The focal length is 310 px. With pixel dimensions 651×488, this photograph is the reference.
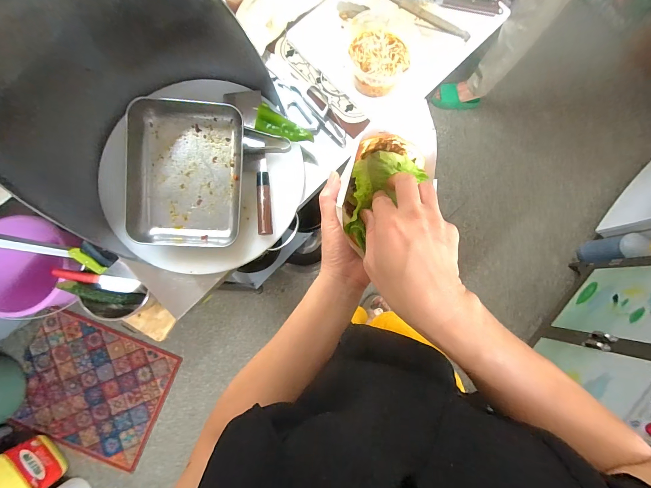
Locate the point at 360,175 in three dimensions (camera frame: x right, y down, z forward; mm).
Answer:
(33, -66, 297)

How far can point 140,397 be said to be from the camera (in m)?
1.279

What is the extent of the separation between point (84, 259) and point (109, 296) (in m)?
0.136

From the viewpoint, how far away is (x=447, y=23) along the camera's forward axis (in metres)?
0.663

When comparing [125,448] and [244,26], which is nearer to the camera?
[244,26]

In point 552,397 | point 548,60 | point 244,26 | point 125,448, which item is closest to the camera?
point 552,397

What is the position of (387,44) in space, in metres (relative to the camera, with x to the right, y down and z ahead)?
(0.122, -0.390, 0.602)

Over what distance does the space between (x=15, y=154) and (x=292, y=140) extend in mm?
470

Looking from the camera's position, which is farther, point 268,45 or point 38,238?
point 38,238

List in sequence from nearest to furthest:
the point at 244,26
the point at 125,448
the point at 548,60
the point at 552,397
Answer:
the point at 552,397, the point at 244,26, the point at 125,448, the point at 548,60

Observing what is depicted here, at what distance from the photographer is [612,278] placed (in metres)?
1.183

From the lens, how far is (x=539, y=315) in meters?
1.414

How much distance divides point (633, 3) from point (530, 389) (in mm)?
2112

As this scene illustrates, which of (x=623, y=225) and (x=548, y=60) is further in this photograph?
(x=548, y=60)

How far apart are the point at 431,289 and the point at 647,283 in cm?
130.2

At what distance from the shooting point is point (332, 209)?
1.086 ft

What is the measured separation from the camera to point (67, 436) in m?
1.234

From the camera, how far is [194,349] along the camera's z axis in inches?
52.11

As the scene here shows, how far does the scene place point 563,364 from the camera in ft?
3.466

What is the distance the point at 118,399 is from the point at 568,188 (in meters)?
2.255

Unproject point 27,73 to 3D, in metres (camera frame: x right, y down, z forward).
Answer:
(-0.492, -0.281, 0.509)

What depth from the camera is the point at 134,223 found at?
544mm

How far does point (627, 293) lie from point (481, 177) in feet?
2.316
